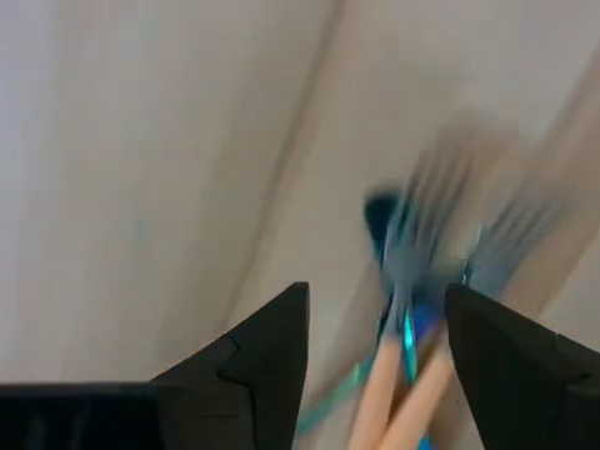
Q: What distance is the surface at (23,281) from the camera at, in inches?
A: Roughly 8.9 in.
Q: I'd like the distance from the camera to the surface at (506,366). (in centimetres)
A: The depth is 7.1 cm.
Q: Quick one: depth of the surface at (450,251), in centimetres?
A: The surface at (450,251) sits about 18.2 cm away.
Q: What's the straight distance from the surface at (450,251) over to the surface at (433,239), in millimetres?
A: They're about 10 mm apart.
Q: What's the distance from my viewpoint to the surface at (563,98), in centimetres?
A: It's 15.4 cm away.
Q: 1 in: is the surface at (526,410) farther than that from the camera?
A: yes
